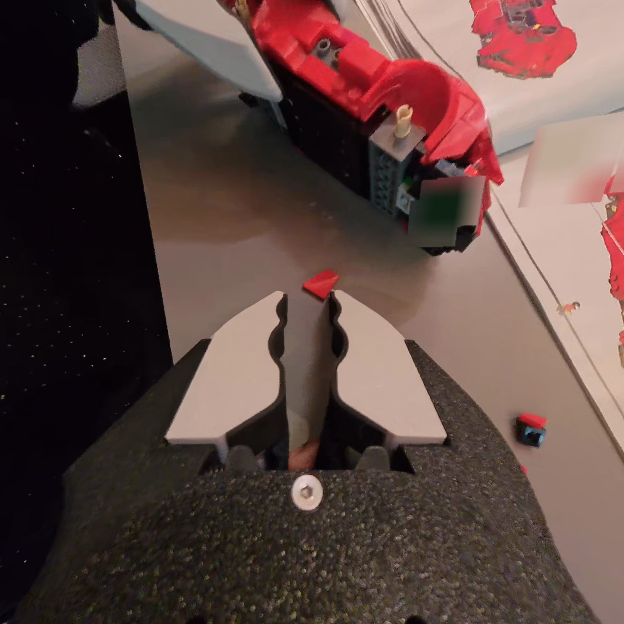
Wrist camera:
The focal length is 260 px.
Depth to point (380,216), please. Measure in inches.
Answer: 6.0 inches.
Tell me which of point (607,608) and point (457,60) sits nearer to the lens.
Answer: Point (607,608).
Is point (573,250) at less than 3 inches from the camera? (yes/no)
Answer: No.
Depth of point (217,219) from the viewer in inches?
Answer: 6.6 inches.
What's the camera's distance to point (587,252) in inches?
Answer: 5.2 inches.
